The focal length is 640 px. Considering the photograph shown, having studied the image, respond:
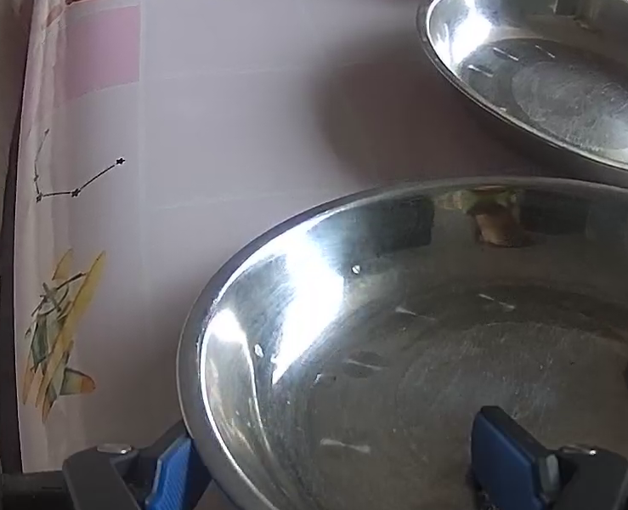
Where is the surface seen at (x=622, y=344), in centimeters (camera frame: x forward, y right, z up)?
(18.2, 9.7, -2.8)

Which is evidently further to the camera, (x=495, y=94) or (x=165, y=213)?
(x=495, y=94)

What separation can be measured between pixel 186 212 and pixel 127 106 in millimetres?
87

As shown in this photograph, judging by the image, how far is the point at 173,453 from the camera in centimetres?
11.2

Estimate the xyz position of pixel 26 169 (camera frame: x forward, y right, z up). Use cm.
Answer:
(30.6, -15.0, 4.5)

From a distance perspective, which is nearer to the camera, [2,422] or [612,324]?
[612,324]

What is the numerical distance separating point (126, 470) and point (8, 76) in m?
0.602

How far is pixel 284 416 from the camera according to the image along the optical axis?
162 millimetres

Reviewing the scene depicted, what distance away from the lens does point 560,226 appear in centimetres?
19.6

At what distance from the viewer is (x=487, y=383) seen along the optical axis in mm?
174

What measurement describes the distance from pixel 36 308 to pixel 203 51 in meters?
0.178

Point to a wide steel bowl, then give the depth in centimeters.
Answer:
[427, 337], 18.5 centimeters

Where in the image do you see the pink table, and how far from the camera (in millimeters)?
(257, 74), 329 millimeters

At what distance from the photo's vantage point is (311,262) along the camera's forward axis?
0.611ft

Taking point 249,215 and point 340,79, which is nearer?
point 249,215

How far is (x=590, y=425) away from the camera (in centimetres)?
16.4

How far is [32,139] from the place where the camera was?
12.56 inches

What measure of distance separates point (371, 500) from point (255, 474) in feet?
0.112

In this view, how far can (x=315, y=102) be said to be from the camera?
315 mm
